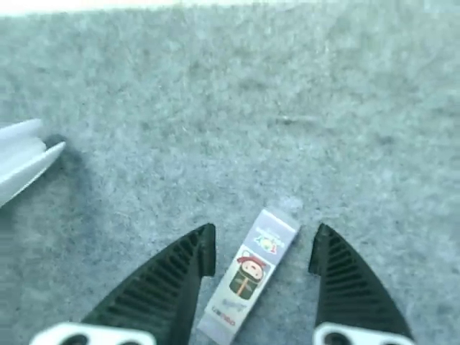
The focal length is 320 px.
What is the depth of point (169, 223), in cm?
15.5
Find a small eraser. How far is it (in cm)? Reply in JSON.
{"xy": [274, 230], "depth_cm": 12.8}
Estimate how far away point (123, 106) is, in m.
0.160
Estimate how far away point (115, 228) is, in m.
0.164
